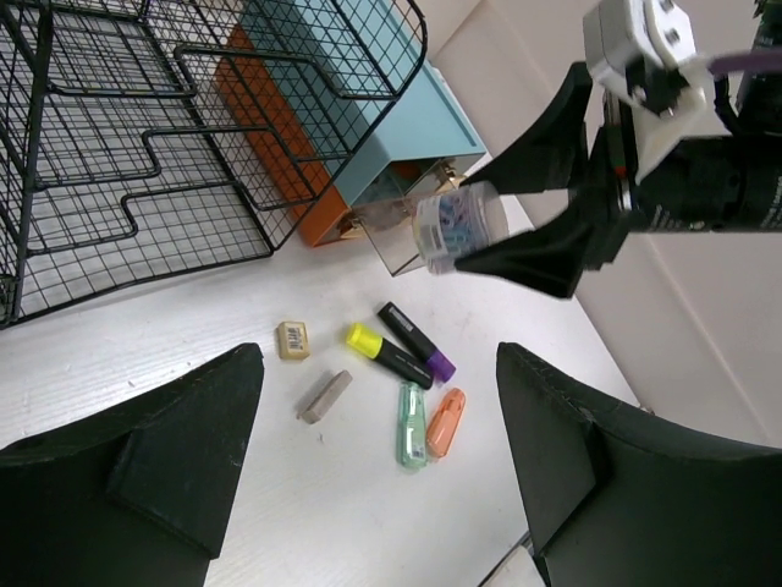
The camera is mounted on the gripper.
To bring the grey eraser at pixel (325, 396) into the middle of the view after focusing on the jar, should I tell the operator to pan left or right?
left
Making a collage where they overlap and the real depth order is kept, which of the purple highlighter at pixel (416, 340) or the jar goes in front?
the jar
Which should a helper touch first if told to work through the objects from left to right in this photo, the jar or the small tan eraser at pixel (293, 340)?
the small tan eraser
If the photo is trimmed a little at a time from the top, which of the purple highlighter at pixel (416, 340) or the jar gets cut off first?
the jar
